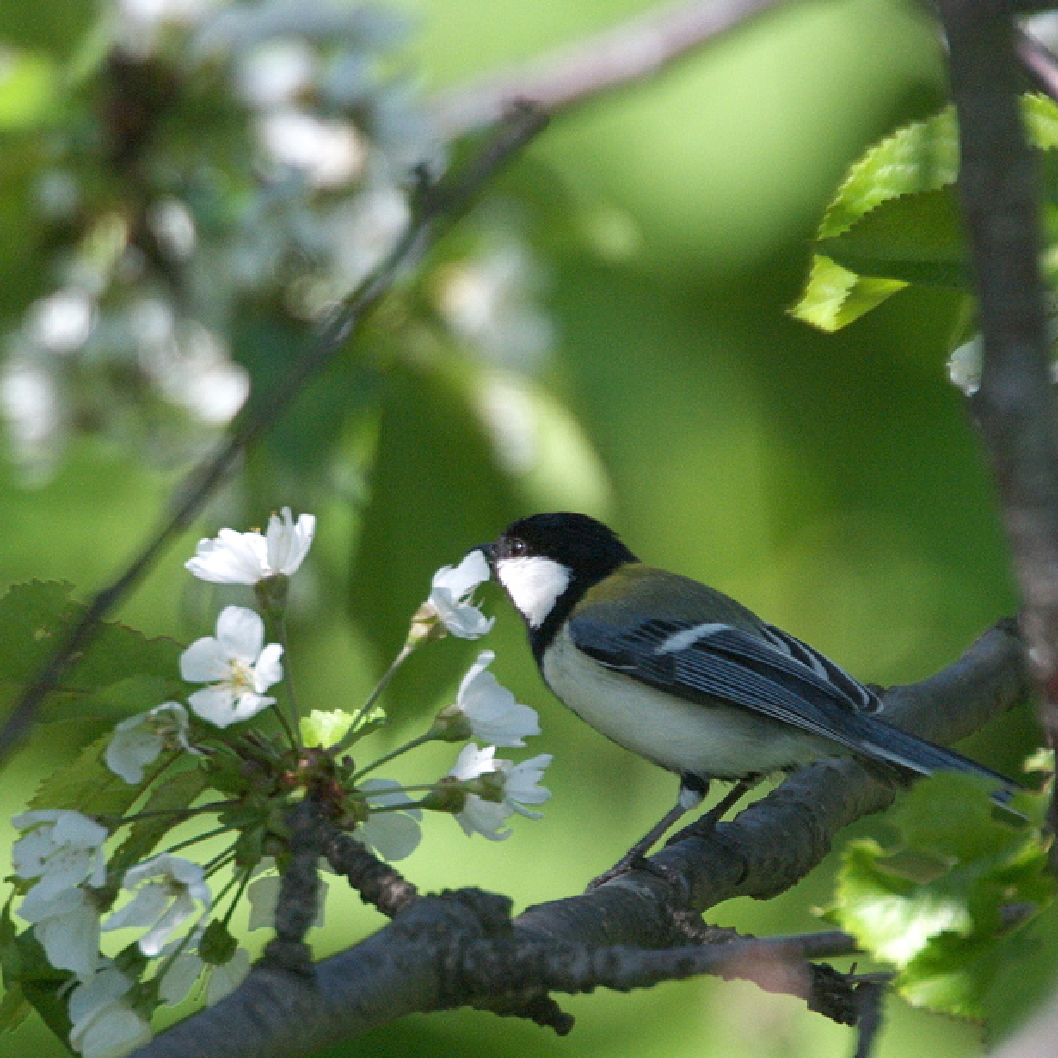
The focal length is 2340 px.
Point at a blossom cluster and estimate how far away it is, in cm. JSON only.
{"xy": [246, 795], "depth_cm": 60.1}
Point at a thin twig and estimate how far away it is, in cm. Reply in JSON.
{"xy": [186, 510], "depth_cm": 43.6}
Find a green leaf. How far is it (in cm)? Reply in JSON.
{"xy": [35, 649], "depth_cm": 57.5}
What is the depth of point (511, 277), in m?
0.878
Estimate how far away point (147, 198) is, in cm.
84.2
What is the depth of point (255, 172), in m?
0.835
